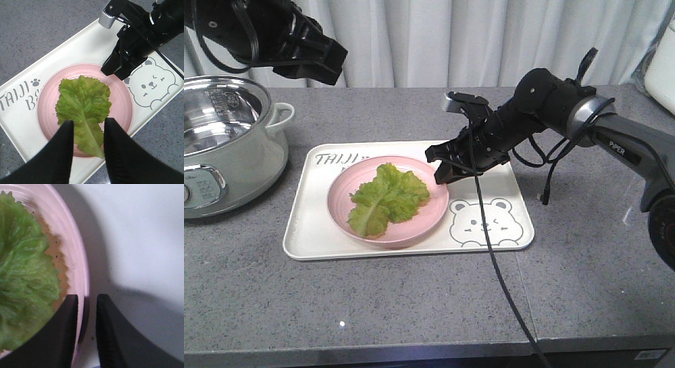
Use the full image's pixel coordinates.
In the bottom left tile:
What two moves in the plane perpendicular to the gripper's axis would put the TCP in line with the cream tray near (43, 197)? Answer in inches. left by 1.3, up by 2.1
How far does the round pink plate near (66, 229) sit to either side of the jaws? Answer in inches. left by 0.6
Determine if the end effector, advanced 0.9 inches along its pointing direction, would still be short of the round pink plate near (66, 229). Yes.
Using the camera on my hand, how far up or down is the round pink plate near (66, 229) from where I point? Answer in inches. up by 1.3
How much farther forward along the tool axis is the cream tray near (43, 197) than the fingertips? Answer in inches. 2.8
